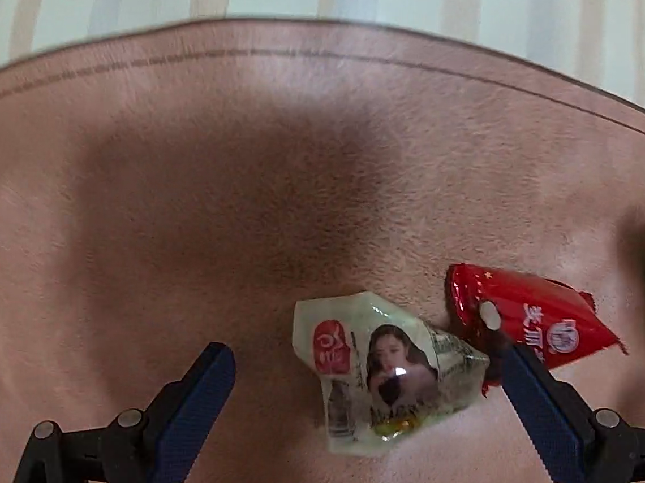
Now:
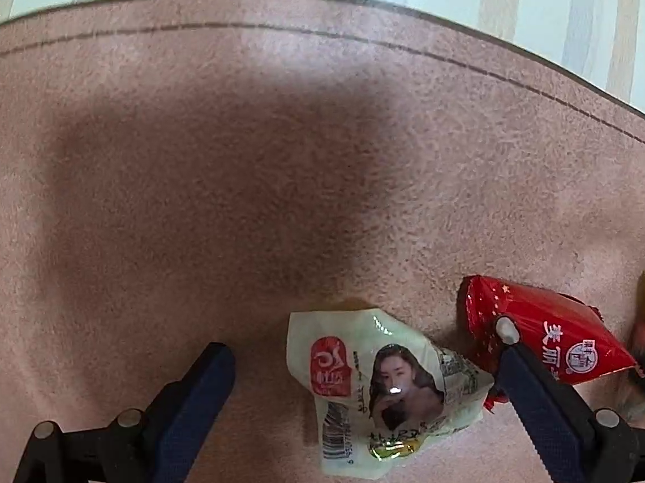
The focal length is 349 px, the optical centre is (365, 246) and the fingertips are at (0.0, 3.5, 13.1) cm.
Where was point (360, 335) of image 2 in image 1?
[357, 317]
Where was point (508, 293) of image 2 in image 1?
[491, 279]
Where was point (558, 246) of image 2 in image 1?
[544, 229]
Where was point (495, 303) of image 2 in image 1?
[478, 289]
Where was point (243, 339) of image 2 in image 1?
[256, 327]
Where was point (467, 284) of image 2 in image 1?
[451, 272]
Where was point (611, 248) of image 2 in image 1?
[600, 228]
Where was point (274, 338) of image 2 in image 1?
[284, 325]
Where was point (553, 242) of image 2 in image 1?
[539, 224]
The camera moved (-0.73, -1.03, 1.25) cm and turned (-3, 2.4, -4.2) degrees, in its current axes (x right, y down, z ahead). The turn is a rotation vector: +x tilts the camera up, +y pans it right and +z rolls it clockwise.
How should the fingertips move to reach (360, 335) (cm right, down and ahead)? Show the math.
Match in image 1: (357, 317)
Lens distortion: small
Corrected for the turn = (357, 317) rotated by (3, -2.4, 4.2) degrees = (338, 297)
Disparity in y = 297 - 335 = -38 px
Pixels from centre = 297 - 246 = 51 px
Depth = (focal length × move down - pixels from centre × move ahead) / disparity = (349 × (-1.03) - 51 × 1.25) / (-38) = (-359.47 - 63.75) / (-38) = -423.22 / (-38) = 11.1 cm
Right of the camera = (x - centre x) × depth / focal length = (360 - 365) × 11.1 / 349 = -0.2 cm
Down from the camera = (y - centre y) × depth / focal length = (335 - 246) × 11.1 / 349 = 2.8 cm
Offset = (right, down, depth) - fingertips = (-0.2, 2.8, 11.1) - (0.0, 3.5, 13.1) = (-0.2, -0.7, -2.0) cm
Would the fingertips close on that exact spot? maybe
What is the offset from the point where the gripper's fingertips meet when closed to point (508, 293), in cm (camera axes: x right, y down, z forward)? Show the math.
Match in image 1: (491, 279)
Lens distortion: small
Corrected for the turn = (491, 279) rotated by (3, -2.4, 4.2) degrees = (472, 269)
Disparity in x = 472 - 508 = -36 px
Pixels from centre = 472 - 365 = 107 px
Depth = (focal length × move right - pixels from centre × move ahead) / disparity = (349 × (-0.73) - 107 × 1.25) / (-36) = (-254.77 - 133.75) / (-36) = -388.52 / (-36) = 10.8 cm
Right of the camera ≈ 4.7 cm
Down from the camera ≈ 1.6 cm
Offset = (right, down, depth) - fingertips = (4.7, 1.6, 10.8) - (0.0, 3.5, 13.1) = (4.7, -1.9, -2.3) cm
Would the fingertips close on that exact spot? no
